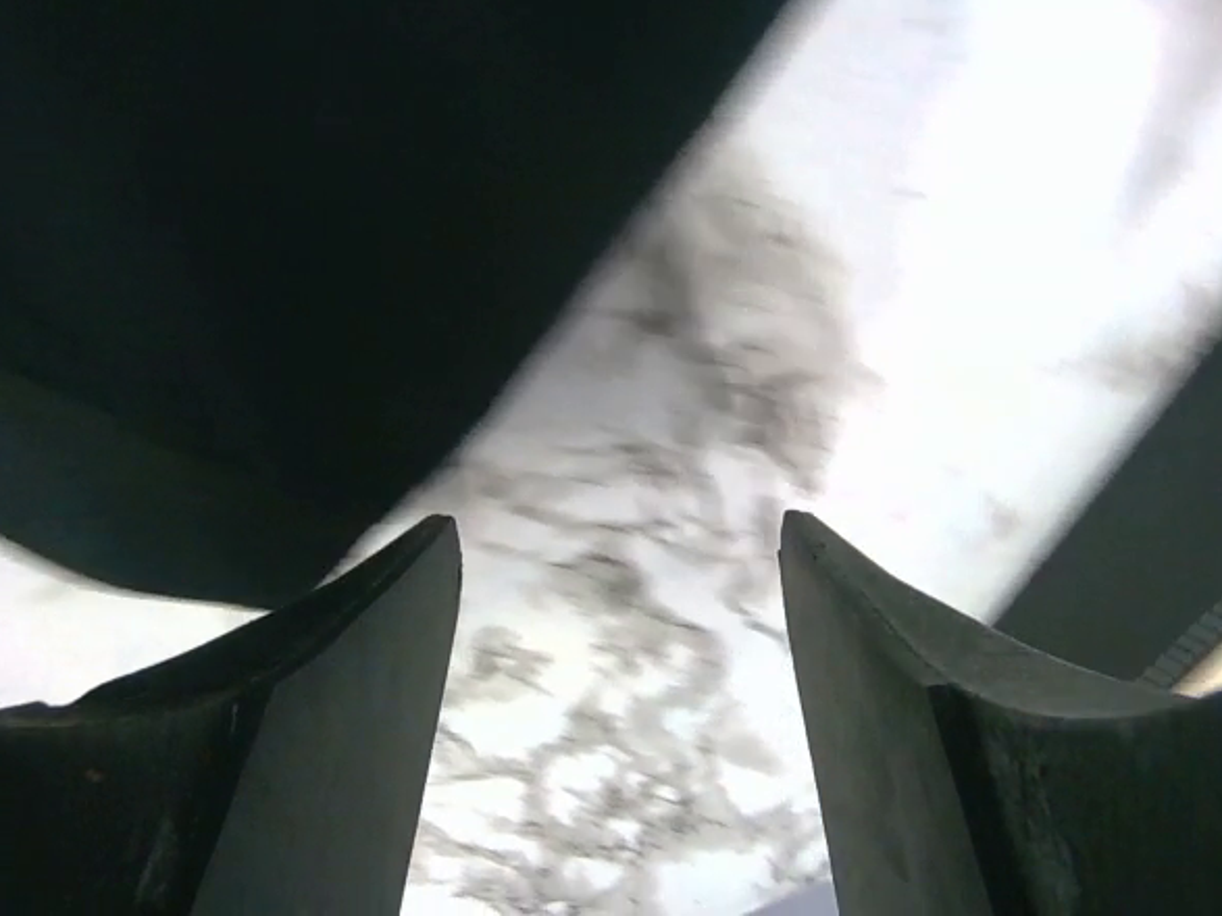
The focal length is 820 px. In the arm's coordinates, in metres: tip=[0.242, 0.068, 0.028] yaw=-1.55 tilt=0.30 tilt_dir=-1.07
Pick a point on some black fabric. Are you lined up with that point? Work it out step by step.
Black fabric: at (311, 165)
Going straight down, the gripper lands at: (596, 458)
Error right in the image ≈ -0.036 m
Error up in the image ≈ 0.066 m
Image right, in the arm's axes = (cos(yaw), sin(yaw)) = (cos(-1.55), sin(-1.55)) = (0.021, -1.000)
Image up, in the arm's axes = (-sin(yaw), cos(yaw)) = (1.000, 0.021)
Move = error right × image right + error up × image up = -0.036 × (0.021, -1.000) + 0.066 × (1.000, 0.021) = (0.065, 0.037) m
New position = tip + move = (0.242, 0.068) + (0.065, 0.037) = (0.307, 0.105) m
Length of the move = √(0.065² + 0.037²) = 0.075 m
Lined up (within 0.02 m)? 0.075 ≥ 0.02, so no
